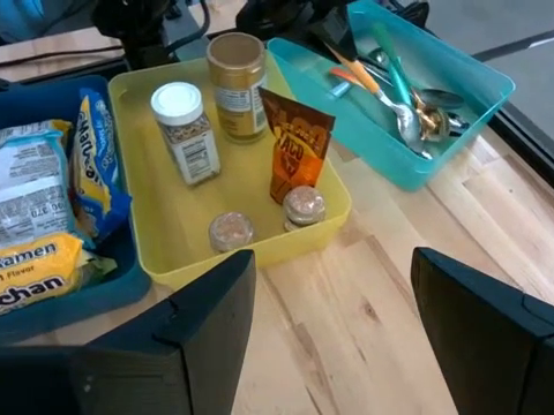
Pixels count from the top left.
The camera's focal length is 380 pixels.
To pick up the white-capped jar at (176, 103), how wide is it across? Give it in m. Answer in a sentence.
A gripper closing on the white-capped jar at (176, 103) needs an opening of about 0.044 meters.

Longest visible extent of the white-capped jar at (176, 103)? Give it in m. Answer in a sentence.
The object referred to as the white-capped jar at (176, 103) is roughly 0.106 meters long.

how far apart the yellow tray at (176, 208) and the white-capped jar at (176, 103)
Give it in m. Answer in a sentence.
The distance of the yellow tray at (176, 208) from the white-capped jar at (176, 103) is about 0.118 meters.

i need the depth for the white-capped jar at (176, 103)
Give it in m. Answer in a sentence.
From where the picture was taken, the white-capped jar at (176, 103) is about 0.334 meters away.

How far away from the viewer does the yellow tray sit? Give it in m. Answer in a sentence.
The yellow tray is at a depth of 0.401 meters.

